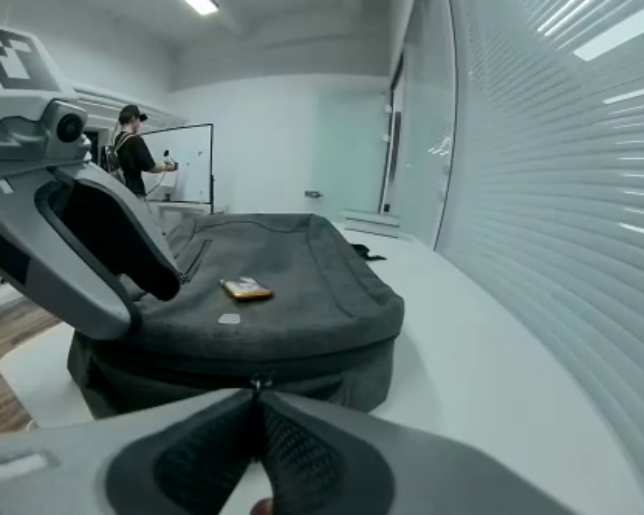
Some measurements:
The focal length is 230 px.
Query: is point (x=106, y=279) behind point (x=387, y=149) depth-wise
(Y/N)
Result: N
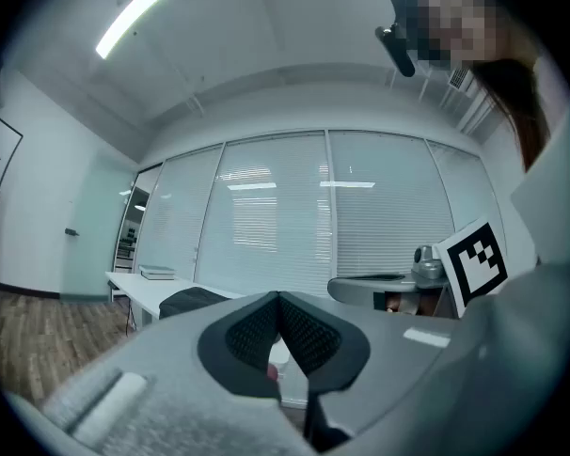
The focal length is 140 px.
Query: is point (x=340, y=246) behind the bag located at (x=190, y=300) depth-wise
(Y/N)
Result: Y
